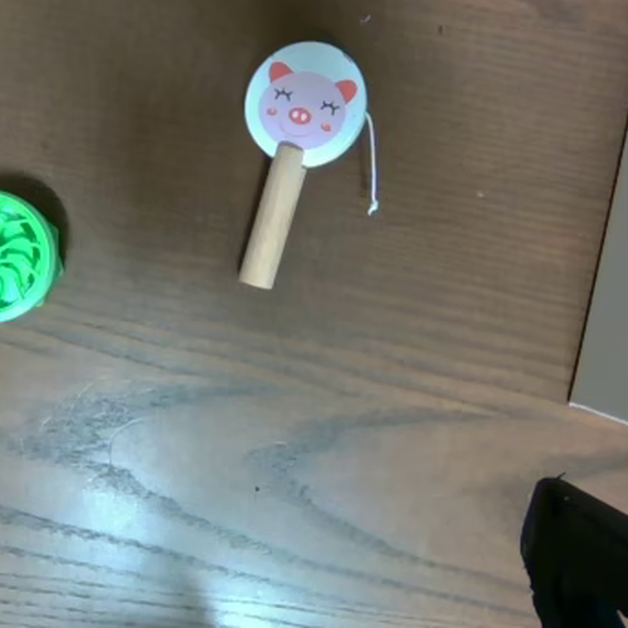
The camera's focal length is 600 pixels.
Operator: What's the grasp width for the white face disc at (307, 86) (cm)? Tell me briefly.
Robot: roughly 4.9 centimeters
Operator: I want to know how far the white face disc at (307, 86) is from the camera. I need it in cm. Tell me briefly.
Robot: Approximately 23.9 centimeters.
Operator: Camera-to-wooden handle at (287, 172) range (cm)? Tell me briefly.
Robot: I'd say 24.0 centimeters.
